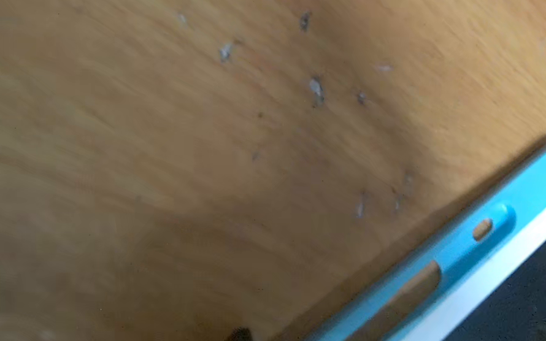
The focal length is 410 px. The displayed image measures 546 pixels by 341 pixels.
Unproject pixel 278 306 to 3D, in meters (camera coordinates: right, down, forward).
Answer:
(0.003, 0.032, 0.113)

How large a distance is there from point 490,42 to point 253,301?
108 millimetres

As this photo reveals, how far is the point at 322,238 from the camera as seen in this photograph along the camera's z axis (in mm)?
115

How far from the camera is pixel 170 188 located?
109 mm

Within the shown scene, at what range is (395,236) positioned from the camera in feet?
0.391

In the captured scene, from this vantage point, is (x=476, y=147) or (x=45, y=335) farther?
(x=476, y=147)

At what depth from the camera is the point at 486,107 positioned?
0.127 meters

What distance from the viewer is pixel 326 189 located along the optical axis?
11.5 cm

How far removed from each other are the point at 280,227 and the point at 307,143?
0.022 metres

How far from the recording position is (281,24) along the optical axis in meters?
0.114

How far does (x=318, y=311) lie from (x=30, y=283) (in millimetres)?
63

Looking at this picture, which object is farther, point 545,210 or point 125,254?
point 545,210

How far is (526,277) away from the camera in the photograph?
4.98 inches

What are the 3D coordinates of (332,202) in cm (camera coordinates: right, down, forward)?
(1.7, 0.8, 11.6)

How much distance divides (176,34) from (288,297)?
69mm

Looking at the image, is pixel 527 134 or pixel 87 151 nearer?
pixel 87 151

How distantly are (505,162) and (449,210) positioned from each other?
2.8 centimetres

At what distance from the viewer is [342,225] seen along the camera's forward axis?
11.6 cm

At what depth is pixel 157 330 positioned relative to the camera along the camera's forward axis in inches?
4.26

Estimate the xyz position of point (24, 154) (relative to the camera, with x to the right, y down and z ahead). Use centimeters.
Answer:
(-5.0, -0.4, 10.4)

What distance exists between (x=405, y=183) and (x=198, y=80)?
6.4 cm
